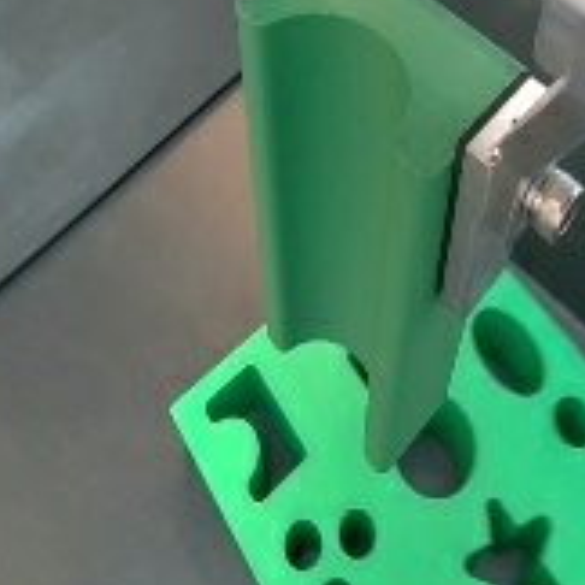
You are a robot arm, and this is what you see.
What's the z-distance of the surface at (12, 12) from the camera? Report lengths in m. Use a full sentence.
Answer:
Along the camera's viewing axis, the surface at (12, 12) is 0.472 m out.
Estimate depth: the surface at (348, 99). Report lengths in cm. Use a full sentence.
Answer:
The surface at (348, 99) has a depth from the camera of 14.7 cm.
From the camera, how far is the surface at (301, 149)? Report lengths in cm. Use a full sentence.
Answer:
Relative to the camera, the surface at (301, 149) sits at a depth of 15.9 cm.
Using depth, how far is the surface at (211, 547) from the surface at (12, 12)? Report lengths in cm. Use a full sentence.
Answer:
The actual distance between the surface at (211, 547) and the surface at (12, 12) is close to 35.3 cm.
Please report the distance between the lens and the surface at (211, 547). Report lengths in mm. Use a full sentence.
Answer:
Relative to the camera, the surface at (211, 547) sits at a depth of 380 mm.
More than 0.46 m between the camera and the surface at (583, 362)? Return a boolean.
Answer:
False
